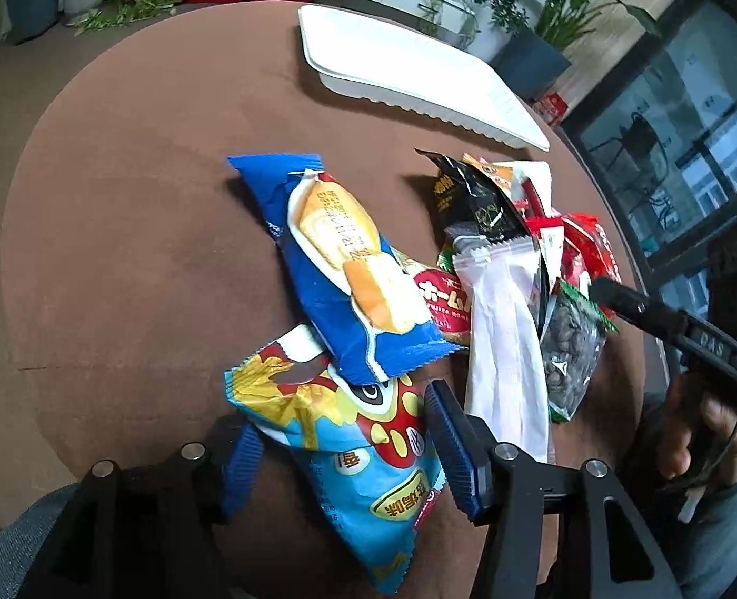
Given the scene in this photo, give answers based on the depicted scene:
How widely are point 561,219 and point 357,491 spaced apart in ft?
0.679

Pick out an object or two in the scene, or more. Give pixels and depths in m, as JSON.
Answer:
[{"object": "black packet", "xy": [464, 205], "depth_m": 0.190}, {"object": "brown round table", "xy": [138, 231], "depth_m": 0.133}, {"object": "dark blue bread packet", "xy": [342, 268], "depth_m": 0.119}, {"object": "light blue snack bag", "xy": [359, 457], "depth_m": 0.093}, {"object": "white packet", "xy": [507, 336], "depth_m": 0.142}]

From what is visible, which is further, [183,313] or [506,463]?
[183,313]

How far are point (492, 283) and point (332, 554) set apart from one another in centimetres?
14.5

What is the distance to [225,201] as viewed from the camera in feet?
0.522

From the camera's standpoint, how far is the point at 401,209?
0.206m

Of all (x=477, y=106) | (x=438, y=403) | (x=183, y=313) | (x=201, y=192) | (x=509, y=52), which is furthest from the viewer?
(x=509, y=52)

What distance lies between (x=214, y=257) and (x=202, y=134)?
0.321 feet

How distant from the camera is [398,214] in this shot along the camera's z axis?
7.98 inches

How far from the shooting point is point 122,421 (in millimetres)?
98

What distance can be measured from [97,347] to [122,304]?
0.078ft

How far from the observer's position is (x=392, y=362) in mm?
105

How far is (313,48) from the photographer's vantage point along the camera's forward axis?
213 millimetres

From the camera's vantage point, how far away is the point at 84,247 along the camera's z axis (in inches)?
4.61

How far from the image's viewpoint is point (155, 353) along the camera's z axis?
0.379ft

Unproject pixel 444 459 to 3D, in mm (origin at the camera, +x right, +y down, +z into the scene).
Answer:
(23, 48, 88)

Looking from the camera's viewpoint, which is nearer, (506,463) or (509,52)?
(506,463)

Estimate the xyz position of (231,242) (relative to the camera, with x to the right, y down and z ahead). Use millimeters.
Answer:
(-68, -29, 151)
